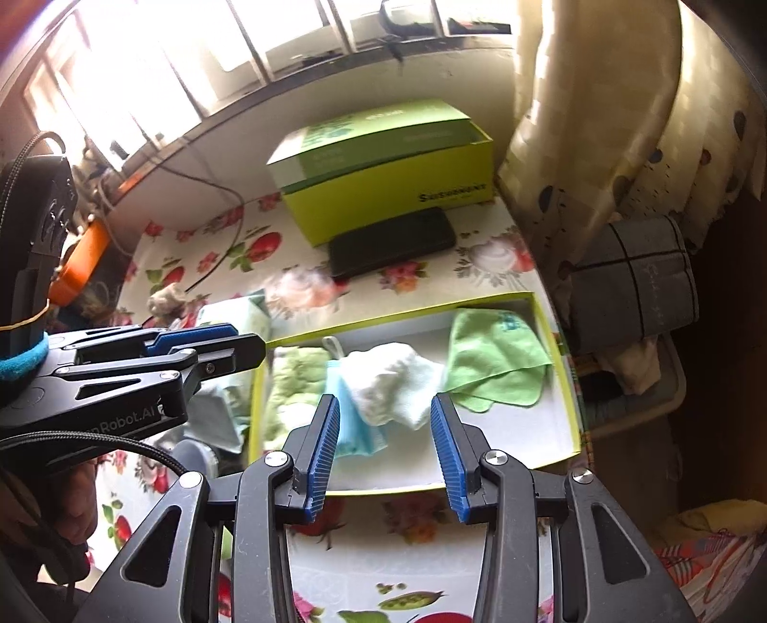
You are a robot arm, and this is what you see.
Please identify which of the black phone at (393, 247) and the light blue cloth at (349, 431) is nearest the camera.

the light blue cloth

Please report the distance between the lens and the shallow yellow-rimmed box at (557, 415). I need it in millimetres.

approx. 211 mm

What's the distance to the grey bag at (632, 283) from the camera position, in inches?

approx. 15.5 in

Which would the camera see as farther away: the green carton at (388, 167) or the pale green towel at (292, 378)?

the green carton

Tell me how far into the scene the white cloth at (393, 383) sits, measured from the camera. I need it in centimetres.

approx. 22.8 cm

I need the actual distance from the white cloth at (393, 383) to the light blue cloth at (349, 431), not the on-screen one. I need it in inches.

approx. 2.1 in

